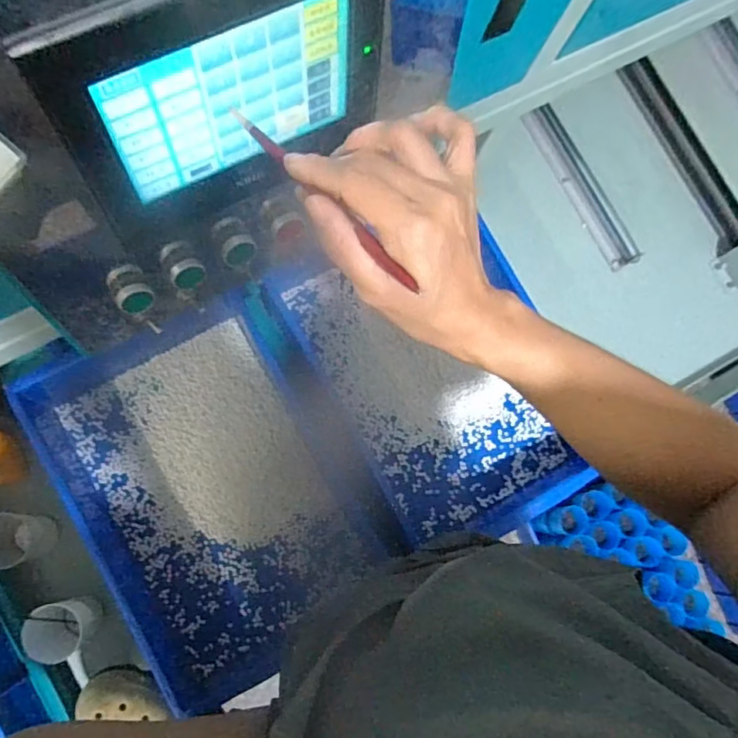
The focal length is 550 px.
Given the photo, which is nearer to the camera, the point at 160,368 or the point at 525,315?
the point at 525,315

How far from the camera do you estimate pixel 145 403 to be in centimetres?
67.0

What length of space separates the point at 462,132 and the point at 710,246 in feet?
2.393

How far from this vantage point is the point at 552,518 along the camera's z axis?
1.156 m

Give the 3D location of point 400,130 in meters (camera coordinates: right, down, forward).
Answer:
(0.015, -0.124, 0.313)

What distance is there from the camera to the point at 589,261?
87.4cm

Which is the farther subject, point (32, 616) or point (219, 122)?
point (32, 616)

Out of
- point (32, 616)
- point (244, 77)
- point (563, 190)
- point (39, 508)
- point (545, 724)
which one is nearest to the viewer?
point (545, 724)

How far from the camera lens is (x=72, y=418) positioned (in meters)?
0.651

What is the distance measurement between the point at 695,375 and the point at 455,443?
42.5 cm

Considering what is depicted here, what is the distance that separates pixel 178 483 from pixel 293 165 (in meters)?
0.464

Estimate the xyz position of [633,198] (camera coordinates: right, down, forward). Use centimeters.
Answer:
(38.8, -24.5, 88.8)

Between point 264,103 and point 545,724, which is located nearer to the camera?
point 545,724

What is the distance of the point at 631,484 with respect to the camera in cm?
36.3

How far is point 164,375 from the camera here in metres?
0.682

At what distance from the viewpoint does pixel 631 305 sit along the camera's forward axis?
881mm

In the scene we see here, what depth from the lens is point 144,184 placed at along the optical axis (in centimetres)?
35.7

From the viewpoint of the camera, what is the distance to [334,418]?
699 mm

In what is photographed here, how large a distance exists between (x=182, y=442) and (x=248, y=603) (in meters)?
0.213

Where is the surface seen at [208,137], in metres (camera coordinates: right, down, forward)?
(-0.101, -0.141, 0.358)

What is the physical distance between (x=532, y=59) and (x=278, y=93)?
0.325 m

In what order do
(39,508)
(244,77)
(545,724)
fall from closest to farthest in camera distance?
(545,724), (244,77), (39,508)

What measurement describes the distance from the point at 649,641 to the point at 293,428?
512 millimetres
